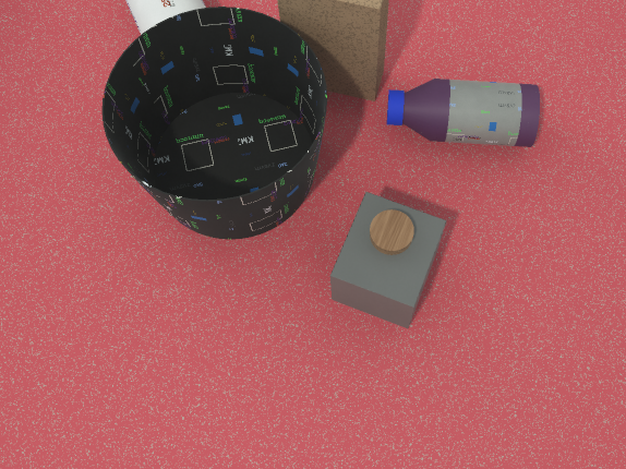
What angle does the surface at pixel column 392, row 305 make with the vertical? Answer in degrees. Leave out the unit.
0
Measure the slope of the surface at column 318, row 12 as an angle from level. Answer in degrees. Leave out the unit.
90
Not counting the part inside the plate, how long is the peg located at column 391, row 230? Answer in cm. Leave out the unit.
0.9
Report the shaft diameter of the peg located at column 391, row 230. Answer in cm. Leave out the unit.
3.3
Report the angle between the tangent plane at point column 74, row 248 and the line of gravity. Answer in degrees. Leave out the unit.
90
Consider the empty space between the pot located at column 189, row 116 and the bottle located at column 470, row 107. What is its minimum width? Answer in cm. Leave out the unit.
6.0
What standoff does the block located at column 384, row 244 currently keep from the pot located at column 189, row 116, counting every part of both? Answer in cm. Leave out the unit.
4.6
